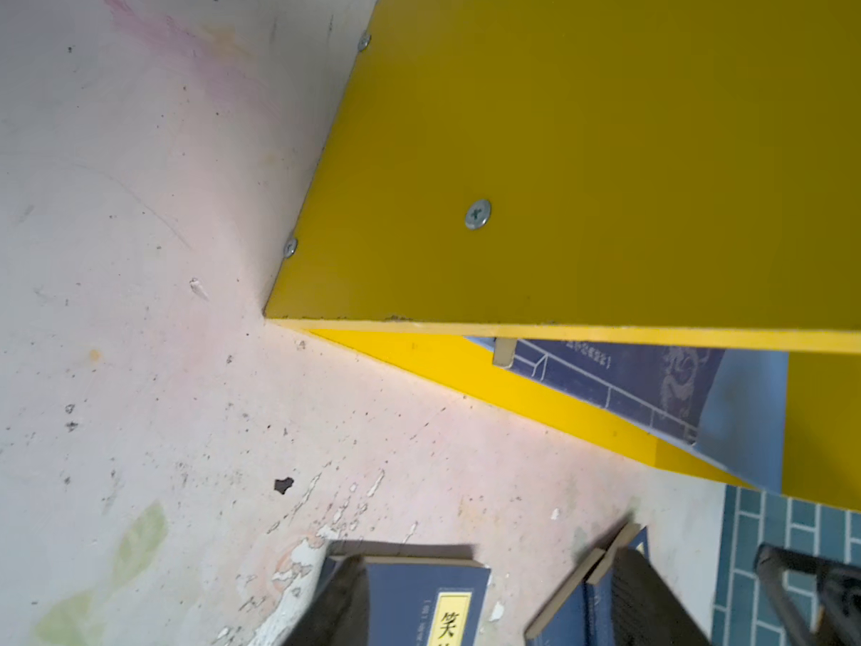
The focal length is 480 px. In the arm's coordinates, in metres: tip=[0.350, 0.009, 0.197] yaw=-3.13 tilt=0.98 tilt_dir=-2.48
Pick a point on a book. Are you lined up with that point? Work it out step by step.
Book: pixel (558, 630)
Where the gripper would land if it went straight down: (164, 437)
Offset right in the picture ≈ 0.301 m
Offset up in the picture ≈ -0.203 m
Picture right, in the arm's axes = (cos(yaw), sin(yaw)) = (cos(-3.13), sin(-3.13)) = (-1.000, -0.012)
Picture up, in the arm's axes = (-sin(yaw), cos(yaw)) = (0.012, -1.000)
Move = offset right × picture right + offset up × picture up = 0.301 × (-1.000, -0.012) + (-0.203) × (0.012, -1.000) = (-0.303, 0.199) m
Goal = tip + move = (0.350, 0.009) + (-0.303, 0.199) = (0.047, 0.208) m
Length of the move = √((-0.303)² + 0.199²) = 0.363 m
Lined up (within 0.02 m)? 0.363 ≥ 0.02, so no
